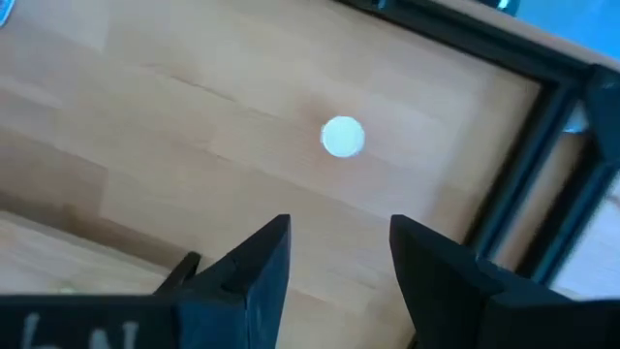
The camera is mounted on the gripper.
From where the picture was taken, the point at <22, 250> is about 248 millimetres away.
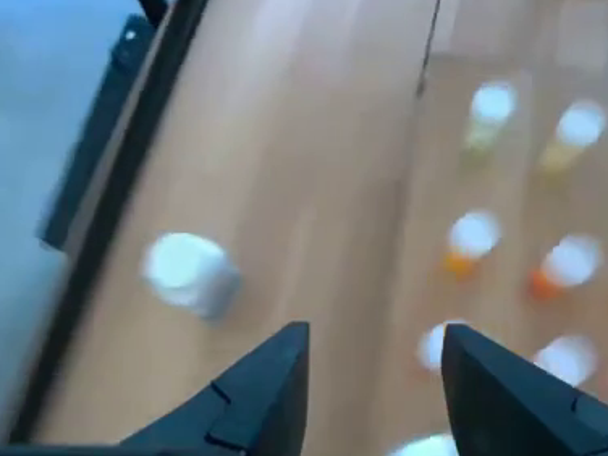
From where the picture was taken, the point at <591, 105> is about 413 millimetres away.
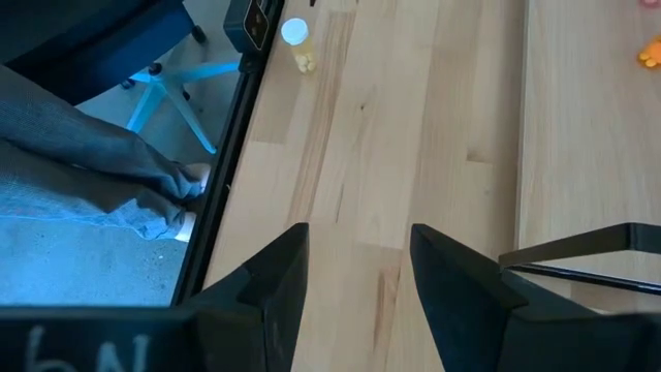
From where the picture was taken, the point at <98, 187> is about 849 millimetres away.
